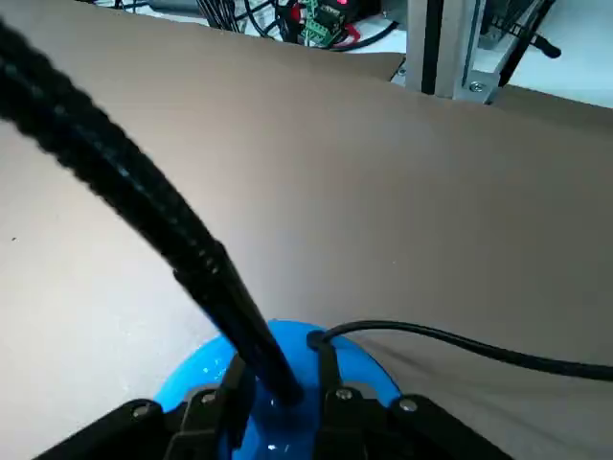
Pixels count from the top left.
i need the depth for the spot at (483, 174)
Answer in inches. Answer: 9
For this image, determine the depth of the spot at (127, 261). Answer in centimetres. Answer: 26
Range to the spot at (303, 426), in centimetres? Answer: 16
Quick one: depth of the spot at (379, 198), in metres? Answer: 0.25
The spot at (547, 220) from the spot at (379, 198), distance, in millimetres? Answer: 98
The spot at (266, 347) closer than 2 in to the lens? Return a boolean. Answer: False
